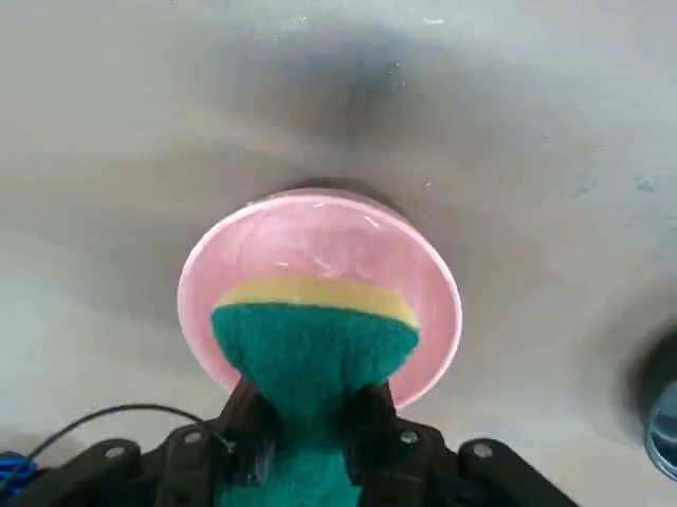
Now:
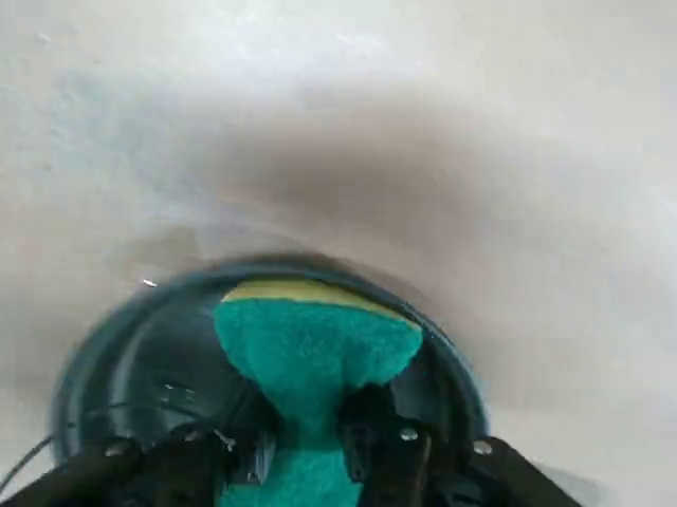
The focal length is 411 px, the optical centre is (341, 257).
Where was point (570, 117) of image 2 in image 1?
out of view
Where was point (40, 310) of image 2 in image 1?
[618, 315]
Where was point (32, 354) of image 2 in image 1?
[595, 342]
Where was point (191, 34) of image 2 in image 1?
out of view
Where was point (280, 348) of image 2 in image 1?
moved
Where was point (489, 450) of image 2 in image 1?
on the gripper
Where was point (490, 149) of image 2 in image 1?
out of view
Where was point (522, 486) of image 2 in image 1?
on the gripper
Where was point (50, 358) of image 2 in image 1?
[606, 345]
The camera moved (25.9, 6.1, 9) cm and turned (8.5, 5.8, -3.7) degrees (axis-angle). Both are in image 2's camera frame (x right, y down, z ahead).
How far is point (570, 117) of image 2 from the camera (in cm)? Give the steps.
Match in image 1: out of view, so can't triangulate
Depth by eye ≈ 13.8 cm
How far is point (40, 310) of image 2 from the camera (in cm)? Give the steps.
Match in image 1: (618, 315)
Lens distortion: small
With the camera's turn undone = (618, 315) rotated by (-8.5, -5.8, 3.7) degrees = (563, 390)
Parallax in x = 563 − 40 = 523 px
Pixels from centre = 563 − 341 = 222 px
Depth = (focal length × move right − pixels from centre × move ahead) ÷ parallax = (411 × 25.9 − 222 × 9) ÷ 523 = (10644.9 − 1998) ÷ 523 = 8646.9 ÷ 523 = 16.5 cm
